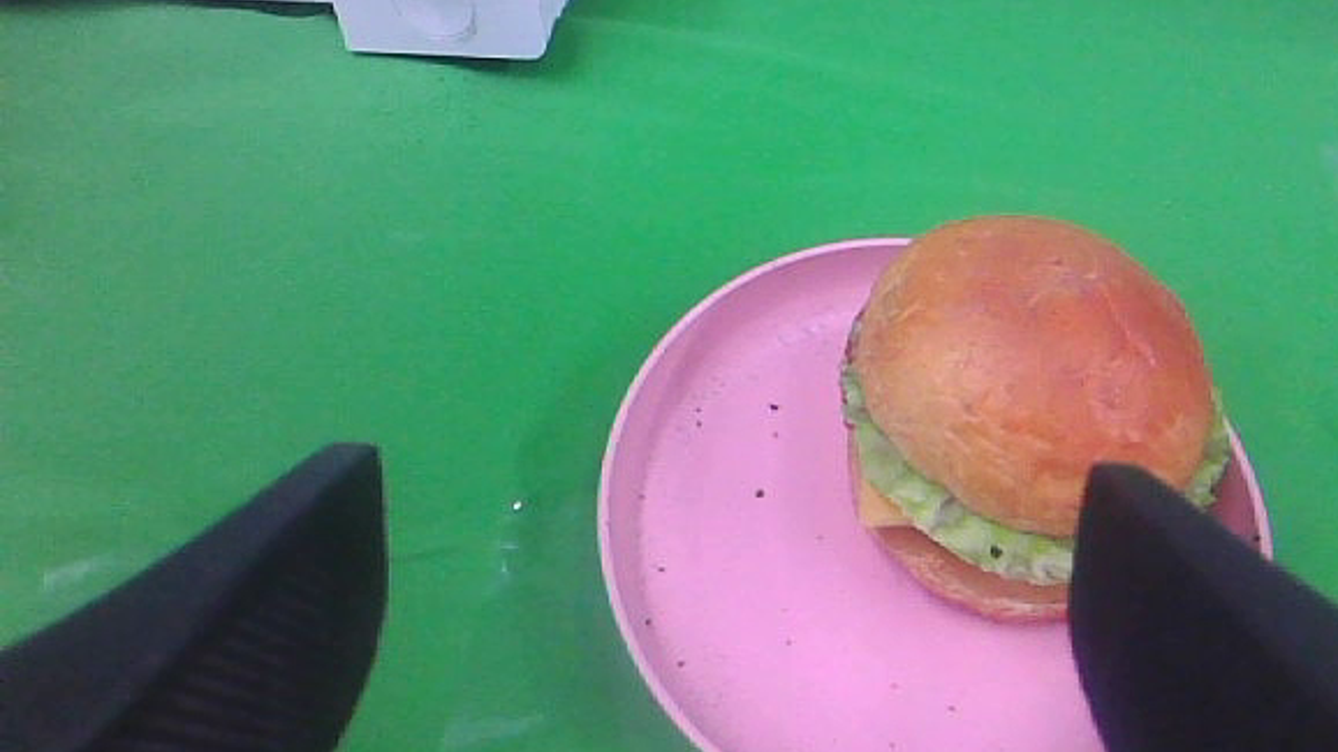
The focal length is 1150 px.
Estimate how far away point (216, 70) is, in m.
0.543
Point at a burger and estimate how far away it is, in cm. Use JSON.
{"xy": [1022, 355], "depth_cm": 31.9}
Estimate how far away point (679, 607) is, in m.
0.375
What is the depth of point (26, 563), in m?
0.389
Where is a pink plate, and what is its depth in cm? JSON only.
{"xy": [862, 702], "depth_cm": 35.8}
